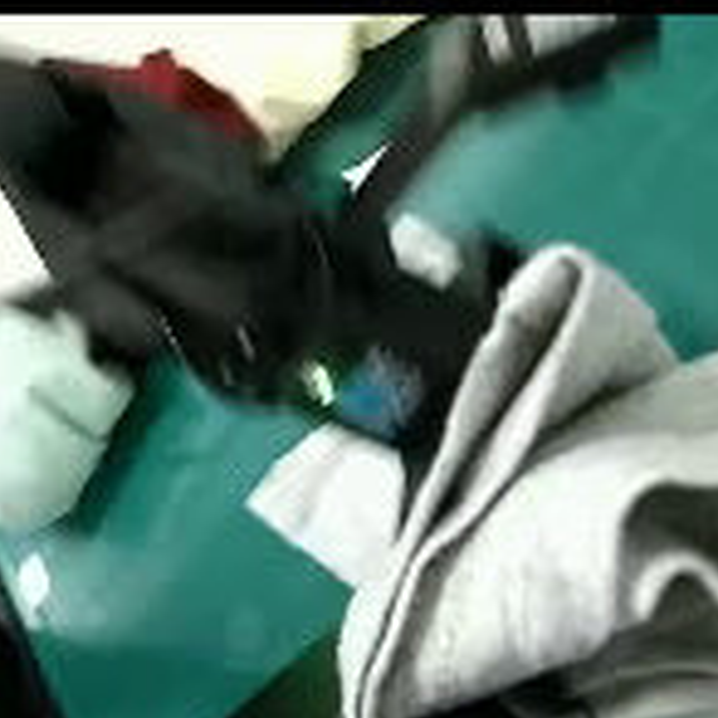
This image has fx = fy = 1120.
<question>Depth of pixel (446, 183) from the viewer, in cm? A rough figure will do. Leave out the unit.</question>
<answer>58</answer>
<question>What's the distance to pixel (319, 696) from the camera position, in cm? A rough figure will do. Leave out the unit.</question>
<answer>13</answer>
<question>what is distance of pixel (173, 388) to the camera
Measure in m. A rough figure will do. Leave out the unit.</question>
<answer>0.66</answer>
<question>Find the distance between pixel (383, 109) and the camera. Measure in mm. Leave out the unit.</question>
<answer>627</answer>
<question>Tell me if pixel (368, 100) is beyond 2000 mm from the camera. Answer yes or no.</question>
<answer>No</answer>
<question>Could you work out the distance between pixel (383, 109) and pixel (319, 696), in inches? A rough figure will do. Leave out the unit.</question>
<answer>21</answer>
